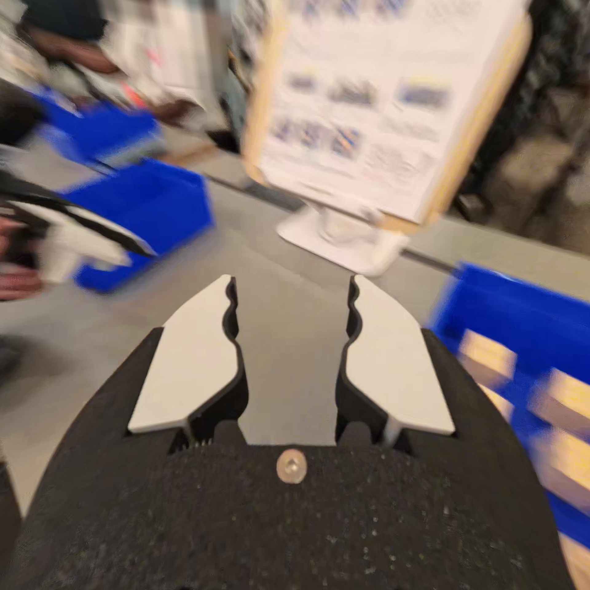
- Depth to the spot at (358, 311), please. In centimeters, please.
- 9.8cm
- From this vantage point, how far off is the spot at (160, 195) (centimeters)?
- 62.5cm
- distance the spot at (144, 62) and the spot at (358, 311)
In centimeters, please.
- 158.6cm
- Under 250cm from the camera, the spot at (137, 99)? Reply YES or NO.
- YES
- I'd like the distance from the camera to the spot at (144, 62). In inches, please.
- 42.9in
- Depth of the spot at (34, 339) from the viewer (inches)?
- 14.8in
